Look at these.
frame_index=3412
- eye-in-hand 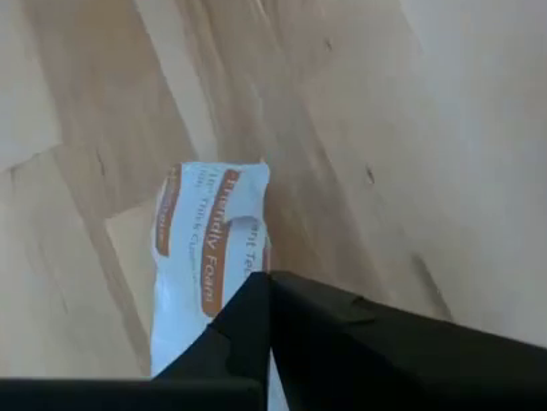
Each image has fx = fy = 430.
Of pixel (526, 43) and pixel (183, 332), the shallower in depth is pixel (183, 332).
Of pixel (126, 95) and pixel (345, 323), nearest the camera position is pixel (345, 323).
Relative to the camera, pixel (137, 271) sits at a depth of 0.16 metres.
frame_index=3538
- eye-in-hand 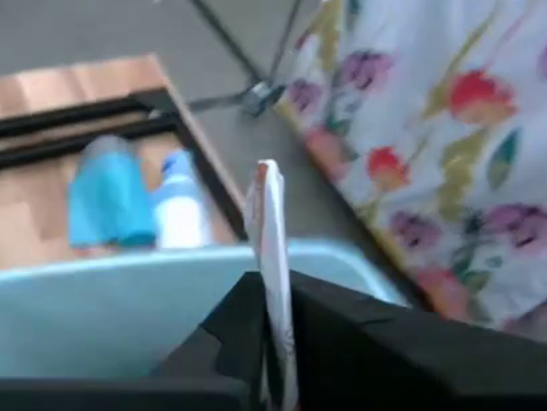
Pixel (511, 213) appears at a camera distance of 1.11 metres.
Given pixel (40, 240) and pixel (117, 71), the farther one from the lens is pixel (117, 71).
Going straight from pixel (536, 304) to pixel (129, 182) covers 1.00 metres.
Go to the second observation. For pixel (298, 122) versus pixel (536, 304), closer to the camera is pixel (536, 304).
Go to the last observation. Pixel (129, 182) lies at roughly 0.52 metres from the camera.
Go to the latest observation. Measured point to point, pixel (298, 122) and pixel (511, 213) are 0.83 metres apart.
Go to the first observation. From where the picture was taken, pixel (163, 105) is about 0.16 metres away.
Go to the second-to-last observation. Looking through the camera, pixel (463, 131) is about 0.16 metres away.
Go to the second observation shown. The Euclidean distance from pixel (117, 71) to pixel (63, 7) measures 1.80 metres.
